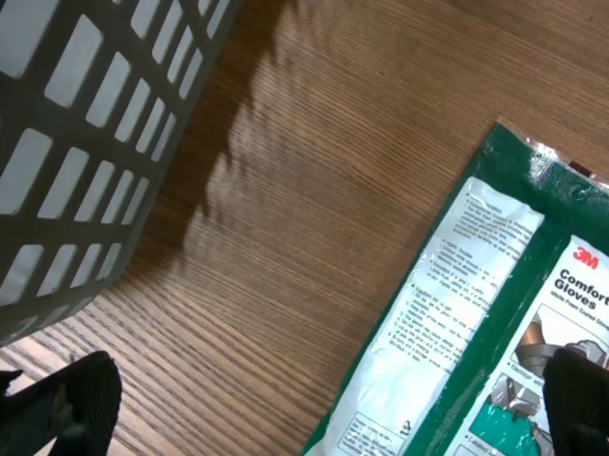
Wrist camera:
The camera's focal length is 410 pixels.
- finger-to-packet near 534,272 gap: 194 millimetres.
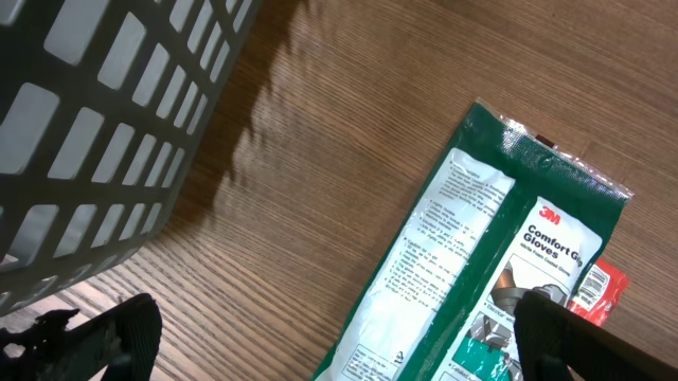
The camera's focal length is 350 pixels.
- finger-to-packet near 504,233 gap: 192 millimetres.
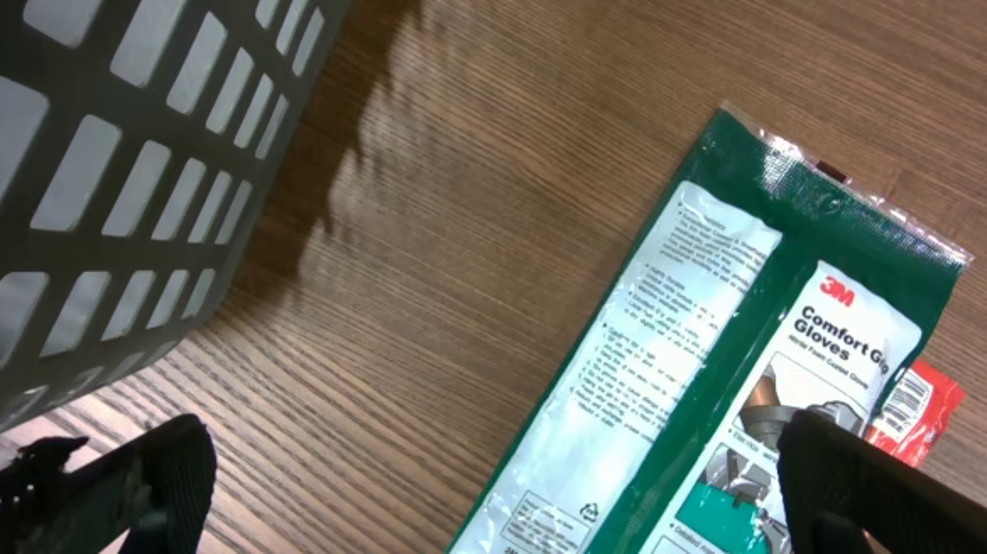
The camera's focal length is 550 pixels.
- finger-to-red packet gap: 247 millimetres.
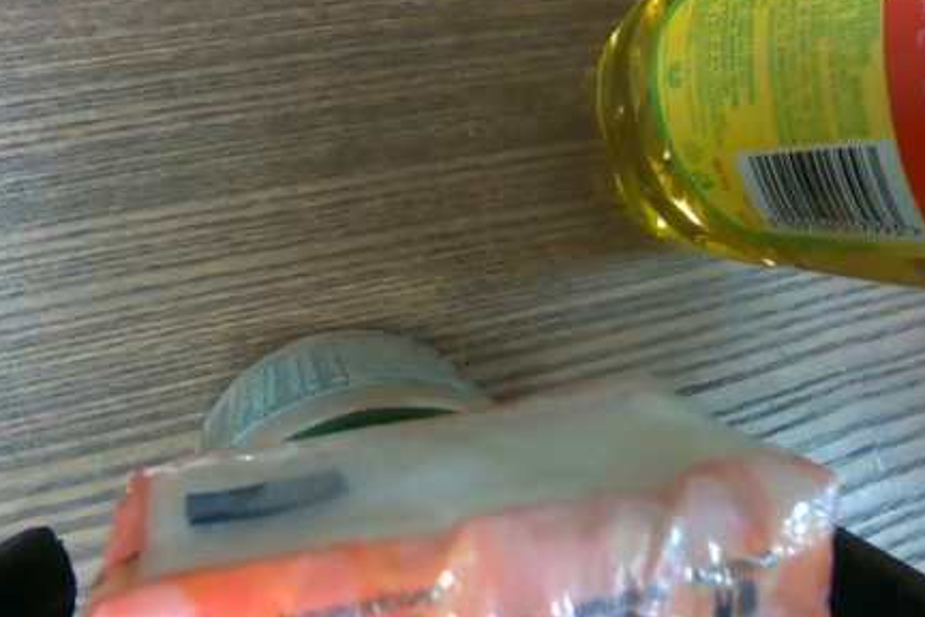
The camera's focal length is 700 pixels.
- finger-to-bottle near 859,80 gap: 86 millimetres.
